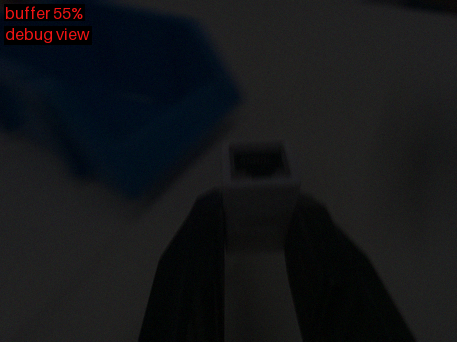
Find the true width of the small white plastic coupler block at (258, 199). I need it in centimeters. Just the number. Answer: 2
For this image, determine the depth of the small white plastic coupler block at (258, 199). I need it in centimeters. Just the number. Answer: 8
